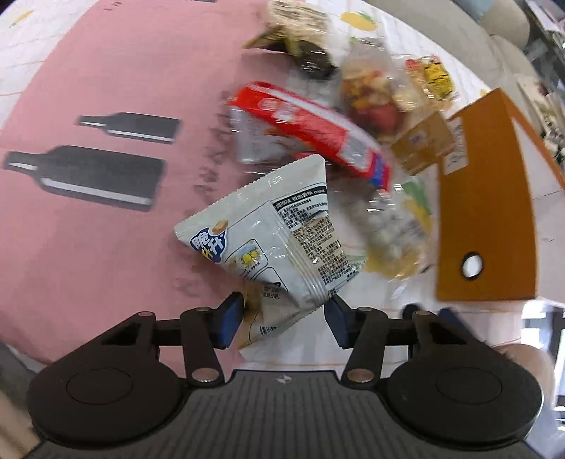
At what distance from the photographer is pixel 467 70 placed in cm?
37.4

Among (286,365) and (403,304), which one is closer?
(286,365)

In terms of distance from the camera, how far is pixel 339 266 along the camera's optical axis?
0.444ft

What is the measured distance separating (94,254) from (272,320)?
13.3cm

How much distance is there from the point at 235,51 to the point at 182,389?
0.27m

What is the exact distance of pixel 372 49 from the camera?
0.618 feet

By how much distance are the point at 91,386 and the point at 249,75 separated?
248 mm

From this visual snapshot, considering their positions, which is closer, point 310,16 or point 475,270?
point 475,270

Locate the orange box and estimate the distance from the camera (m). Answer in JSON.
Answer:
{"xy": [487, 212], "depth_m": 0.184}

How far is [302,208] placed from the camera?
0.444ft

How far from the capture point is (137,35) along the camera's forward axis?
0.598 feet

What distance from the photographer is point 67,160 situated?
5.94 inches

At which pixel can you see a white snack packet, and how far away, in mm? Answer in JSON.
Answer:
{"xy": [272, 244], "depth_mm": 132}

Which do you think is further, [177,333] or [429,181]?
[429,181]

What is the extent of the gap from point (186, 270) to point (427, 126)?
23.2 centimetres

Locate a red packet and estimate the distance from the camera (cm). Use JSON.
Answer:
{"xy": [311, 131], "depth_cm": 17.6}

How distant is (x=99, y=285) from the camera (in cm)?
14.8

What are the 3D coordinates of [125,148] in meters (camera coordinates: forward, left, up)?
(0.168, 0.122, 0.068)

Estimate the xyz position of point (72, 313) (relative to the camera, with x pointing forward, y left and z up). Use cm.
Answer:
(13.8, 15.2, -5.6)

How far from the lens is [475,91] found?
1.179 feet
